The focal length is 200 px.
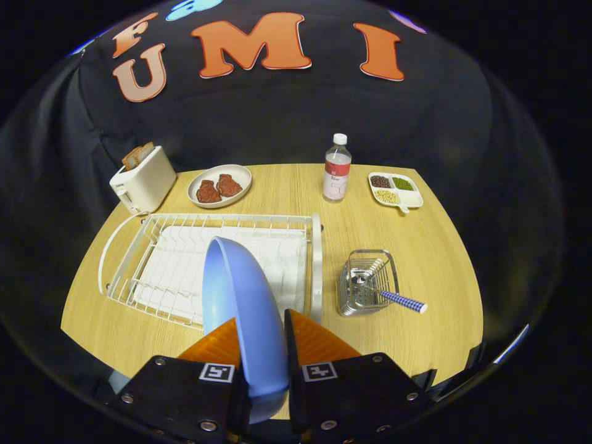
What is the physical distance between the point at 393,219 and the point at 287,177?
320 millimetres

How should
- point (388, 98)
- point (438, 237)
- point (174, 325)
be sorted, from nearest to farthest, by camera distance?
point (174, 325)
point (438, 237)
point (388, 98)

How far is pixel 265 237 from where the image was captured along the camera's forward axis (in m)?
0.41

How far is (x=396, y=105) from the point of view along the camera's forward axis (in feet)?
1.61

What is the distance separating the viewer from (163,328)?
257 millimetres

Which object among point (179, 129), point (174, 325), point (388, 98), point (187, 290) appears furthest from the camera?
point (179, 129)

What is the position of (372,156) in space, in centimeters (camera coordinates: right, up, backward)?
(28.9, 27.3, -67.3)

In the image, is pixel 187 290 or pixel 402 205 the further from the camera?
pixel 402 205

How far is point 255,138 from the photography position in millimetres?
633

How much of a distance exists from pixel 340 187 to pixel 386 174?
225mm

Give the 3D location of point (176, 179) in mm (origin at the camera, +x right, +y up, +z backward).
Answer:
(-411, 177, -606)

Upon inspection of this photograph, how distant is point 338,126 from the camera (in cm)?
58.9

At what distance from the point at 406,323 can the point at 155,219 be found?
623 millimetres

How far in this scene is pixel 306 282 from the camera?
340 mm

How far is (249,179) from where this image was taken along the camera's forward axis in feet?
1.79

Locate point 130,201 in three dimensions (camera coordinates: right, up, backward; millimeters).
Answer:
(-446, 72, -413)

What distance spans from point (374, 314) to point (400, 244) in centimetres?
18.7

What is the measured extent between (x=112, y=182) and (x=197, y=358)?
1.860ft

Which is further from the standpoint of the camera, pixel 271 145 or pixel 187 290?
pixel 271 145

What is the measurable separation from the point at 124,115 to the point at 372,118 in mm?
941

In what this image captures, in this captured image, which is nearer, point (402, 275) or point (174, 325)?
point (174, 325)

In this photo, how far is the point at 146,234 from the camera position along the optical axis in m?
0.41

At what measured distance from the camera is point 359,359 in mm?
68
